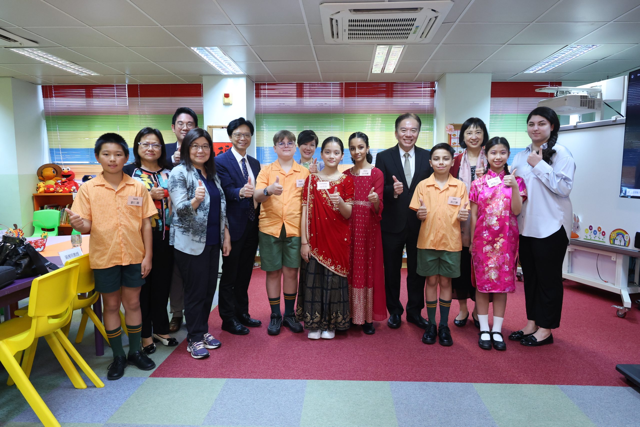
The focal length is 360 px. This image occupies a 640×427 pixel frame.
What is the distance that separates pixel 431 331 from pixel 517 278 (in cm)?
253

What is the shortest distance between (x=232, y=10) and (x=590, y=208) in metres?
4.18

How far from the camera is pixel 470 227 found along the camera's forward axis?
2730mm

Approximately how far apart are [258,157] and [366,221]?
3868 mm

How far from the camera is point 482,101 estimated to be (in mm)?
5324

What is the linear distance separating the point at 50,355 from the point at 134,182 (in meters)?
1.46

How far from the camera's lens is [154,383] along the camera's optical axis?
7.19ft

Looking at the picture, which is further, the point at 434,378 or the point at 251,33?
the point at 251,33

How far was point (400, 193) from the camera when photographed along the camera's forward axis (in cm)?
286

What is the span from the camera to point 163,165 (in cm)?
254

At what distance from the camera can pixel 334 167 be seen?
264cm

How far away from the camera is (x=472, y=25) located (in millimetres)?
3602

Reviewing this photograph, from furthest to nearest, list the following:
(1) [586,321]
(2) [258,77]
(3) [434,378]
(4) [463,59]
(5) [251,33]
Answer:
1. (2) [258,77]
2. (4) [463,59]
3. (5) [251,33]
4. (1) [586,321]
5. (3) [434,378]

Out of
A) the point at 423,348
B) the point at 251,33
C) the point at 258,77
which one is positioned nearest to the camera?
the point at 423,348

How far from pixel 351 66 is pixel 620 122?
3.11m

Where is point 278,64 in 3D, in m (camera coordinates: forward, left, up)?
(4.90, 0.56, 2.02)

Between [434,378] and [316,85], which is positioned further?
[316,85]

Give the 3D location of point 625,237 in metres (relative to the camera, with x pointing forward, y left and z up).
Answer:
(3.57, -3.02, -0.23)

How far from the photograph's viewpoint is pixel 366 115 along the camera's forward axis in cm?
606

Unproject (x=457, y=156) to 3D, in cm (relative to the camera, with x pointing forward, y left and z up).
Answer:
(297, -113, 47)

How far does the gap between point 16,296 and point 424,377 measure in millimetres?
2356

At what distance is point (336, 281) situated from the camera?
2.69 metres

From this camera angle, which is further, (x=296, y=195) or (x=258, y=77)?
(x=258, y=77)
